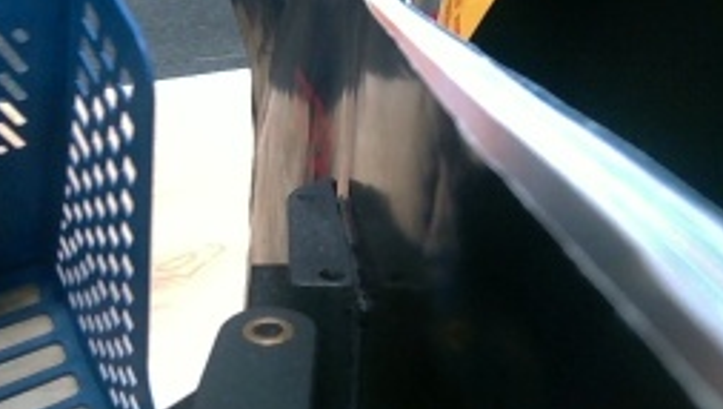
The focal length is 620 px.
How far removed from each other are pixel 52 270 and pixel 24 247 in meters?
0.031

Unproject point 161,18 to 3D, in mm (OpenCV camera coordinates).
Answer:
(-512, -475, 1529)

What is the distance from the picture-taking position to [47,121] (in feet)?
1.025

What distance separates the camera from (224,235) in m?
0.512

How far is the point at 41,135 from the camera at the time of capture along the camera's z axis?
12.57 inches

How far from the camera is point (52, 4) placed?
0.256 meters

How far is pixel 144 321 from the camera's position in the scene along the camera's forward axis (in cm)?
28.7

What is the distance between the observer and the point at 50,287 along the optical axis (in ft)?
1.359

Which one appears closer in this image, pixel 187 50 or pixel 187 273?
pixel 187 273

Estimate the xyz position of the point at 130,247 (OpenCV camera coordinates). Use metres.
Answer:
(-0.107, 0.020, 0.277)

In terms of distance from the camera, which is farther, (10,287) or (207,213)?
(207,213)

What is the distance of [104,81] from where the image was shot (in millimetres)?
250

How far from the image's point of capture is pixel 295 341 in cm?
7.0

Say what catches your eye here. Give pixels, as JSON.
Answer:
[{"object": "glossy cover", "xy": [424, 284]}]

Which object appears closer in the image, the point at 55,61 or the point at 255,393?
the point at 255,393

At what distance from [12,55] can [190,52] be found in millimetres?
1302

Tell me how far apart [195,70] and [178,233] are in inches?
42.24

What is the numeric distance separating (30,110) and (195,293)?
0.212 meters
